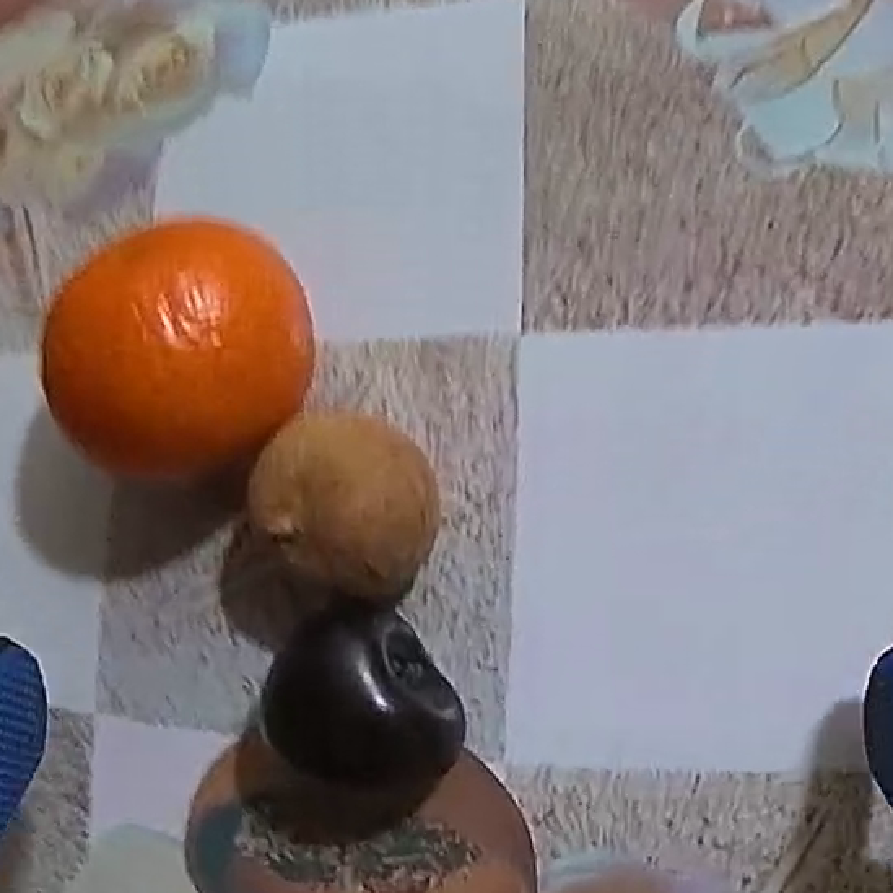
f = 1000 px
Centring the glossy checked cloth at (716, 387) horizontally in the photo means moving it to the left.
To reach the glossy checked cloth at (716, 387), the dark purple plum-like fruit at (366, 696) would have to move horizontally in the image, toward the right.
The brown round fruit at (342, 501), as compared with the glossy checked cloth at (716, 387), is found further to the left in the image.
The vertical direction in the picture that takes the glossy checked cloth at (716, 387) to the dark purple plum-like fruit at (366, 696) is down.
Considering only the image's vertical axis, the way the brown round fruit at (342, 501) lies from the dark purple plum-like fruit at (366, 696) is up.
